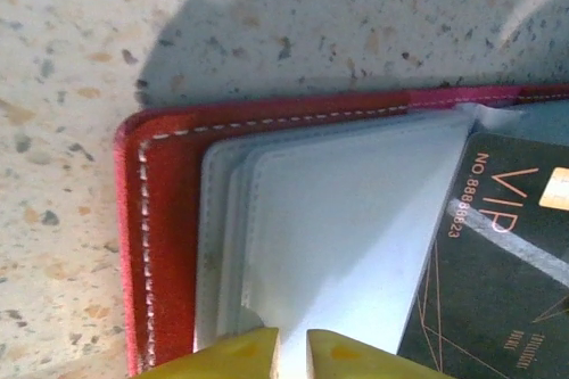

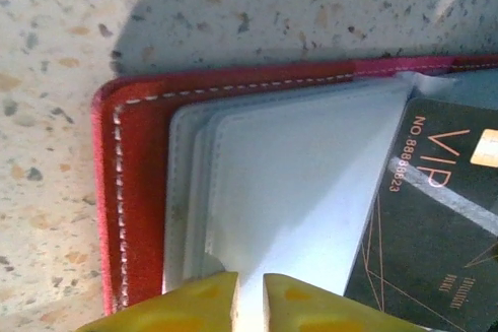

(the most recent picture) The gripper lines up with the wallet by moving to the left.
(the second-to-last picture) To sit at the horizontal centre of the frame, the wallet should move right.
